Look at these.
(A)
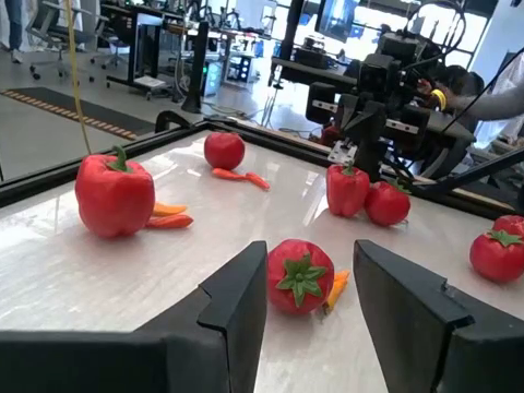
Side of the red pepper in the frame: left.
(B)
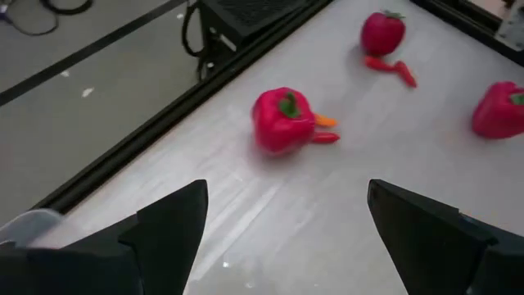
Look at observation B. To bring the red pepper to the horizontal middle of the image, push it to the left.
